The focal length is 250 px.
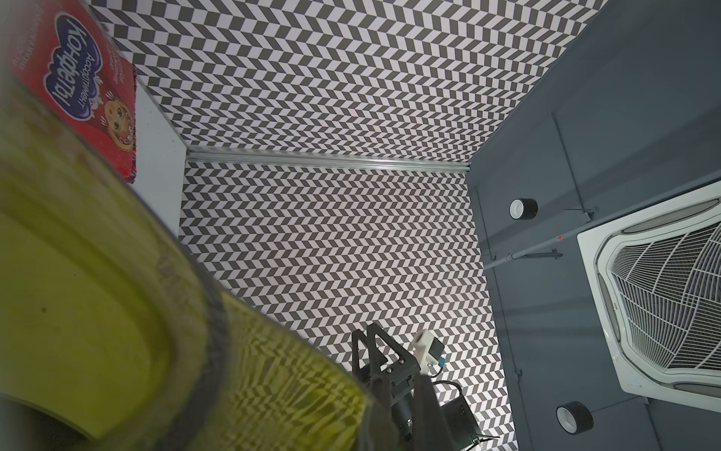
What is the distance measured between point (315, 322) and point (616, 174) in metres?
2.11

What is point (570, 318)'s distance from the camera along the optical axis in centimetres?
180.7

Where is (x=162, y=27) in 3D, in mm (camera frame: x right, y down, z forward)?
(-378, -346, 447)

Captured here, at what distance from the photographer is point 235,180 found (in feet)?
2.67

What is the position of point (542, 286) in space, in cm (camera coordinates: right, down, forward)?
(132.0, 37.4, 200.2)

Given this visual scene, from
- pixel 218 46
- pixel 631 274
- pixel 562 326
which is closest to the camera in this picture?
pixel 218 46

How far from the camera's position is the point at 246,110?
63.4 centimetres

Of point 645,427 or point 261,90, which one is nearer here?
point 261,90

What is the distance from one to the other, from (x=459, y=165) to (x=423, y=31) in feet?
1.82

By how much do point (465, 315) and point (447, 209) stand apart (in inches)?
14.02

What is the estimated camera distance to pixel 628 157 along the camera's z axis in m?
1.63

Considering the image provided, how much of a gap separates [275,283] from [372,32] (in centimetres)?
64.5

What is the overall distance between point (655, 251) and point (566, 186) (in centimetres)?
96.0

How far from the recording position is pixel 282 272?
2.522 ft

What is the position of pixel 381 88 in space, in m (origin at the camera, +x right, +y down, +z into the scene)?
(0.017, -0.345, 0.630)

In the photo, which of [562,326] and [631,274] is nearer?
[631,274]

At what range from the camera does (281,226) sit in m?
0.81

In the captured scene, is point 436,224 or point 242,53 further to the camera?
point 436,224

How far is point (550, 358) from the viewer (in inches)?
75.82

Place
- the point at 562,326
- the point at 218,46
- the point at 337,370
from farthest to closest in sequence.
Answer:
1. the point at 562,326
2. the point at 218,46
3. the point at 337,370

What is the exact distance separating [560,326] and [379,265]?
5.854 feet

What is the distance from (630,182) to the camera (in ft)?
5.32

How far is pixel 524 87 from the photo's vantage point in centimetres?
69.3
